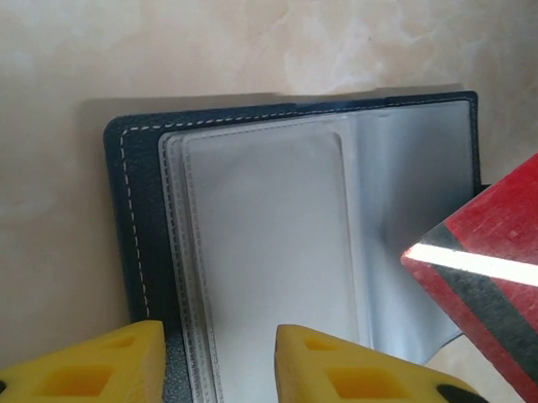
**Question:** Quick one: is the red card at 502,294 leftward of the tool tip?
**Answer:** no

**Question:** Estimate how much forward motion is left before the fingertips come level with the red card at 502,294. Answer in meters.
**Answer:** Around 0.03 m to go.

